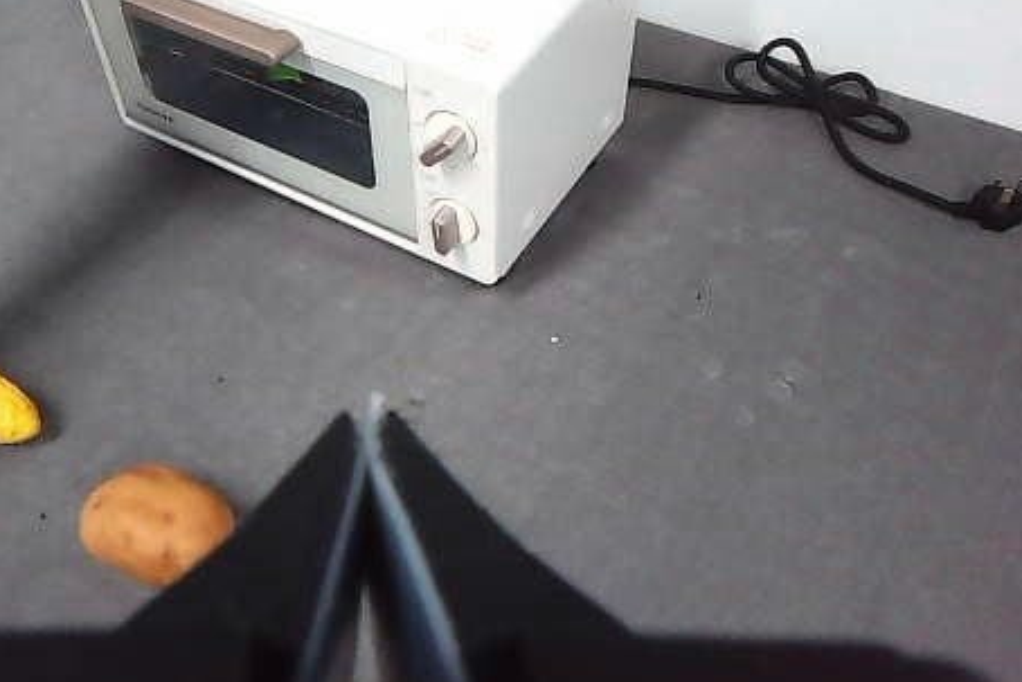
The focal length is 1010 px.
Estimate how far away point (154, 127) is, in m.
0.82
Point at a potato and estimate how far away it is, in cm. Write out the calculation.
Position in the image: (151, 523)
Edge pixels: (109, 564), (195, 478)
Apparent size = sqrt((195 - 109)^2 + (564 - 478)^2) = 122 px
Real size: about 6.6 cm
Depth = focal length * real size / apparent size = 1010 * 6.6 / 122 = 54.6 cm
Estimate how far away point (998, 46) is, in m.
0.78
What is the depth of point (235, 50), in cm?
65.4
